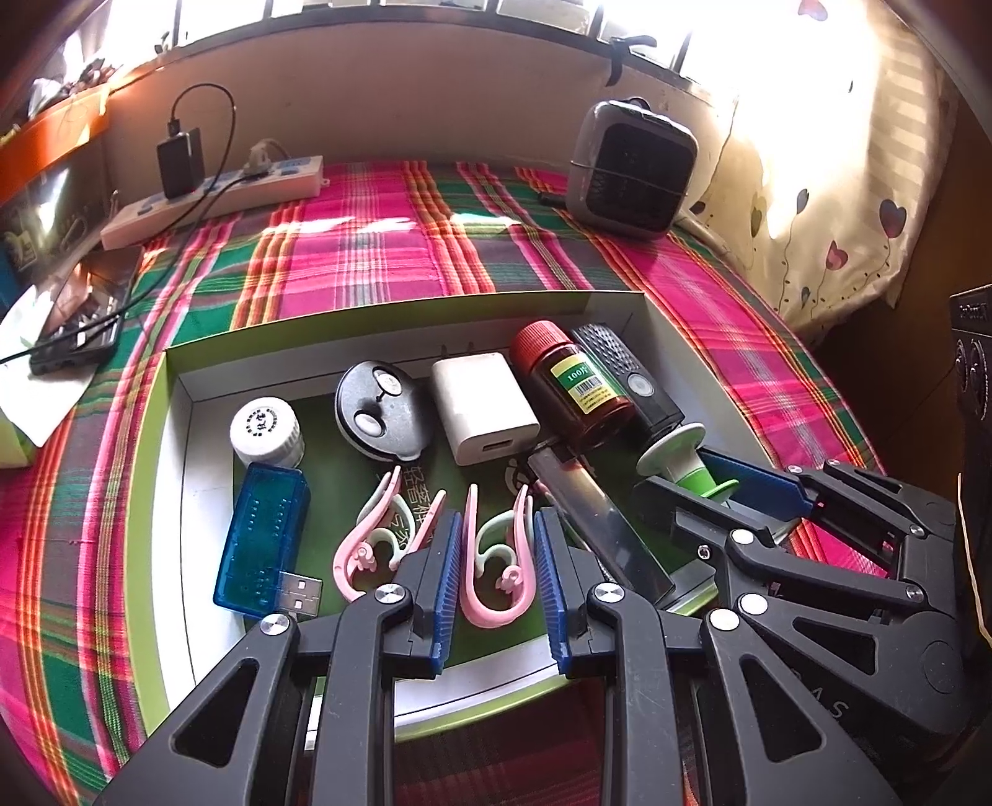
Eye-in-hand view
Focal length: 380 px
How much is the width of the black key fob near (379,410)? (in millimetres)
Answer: roughly 40 millimetres
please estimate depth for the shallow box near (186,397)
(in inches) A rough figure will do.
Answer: roughly 5 inches
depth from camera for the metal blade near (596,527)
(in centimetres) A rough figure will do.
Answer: roughly 13 centimetres
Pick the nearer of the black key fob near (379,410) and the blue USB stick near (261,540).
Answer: the blue USB stick
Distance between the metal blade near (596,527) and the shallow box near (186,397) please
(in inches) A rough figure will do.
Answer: roughly 7 inches
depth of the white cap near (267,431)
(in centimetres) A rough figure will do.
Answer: roughly 12 centimetres
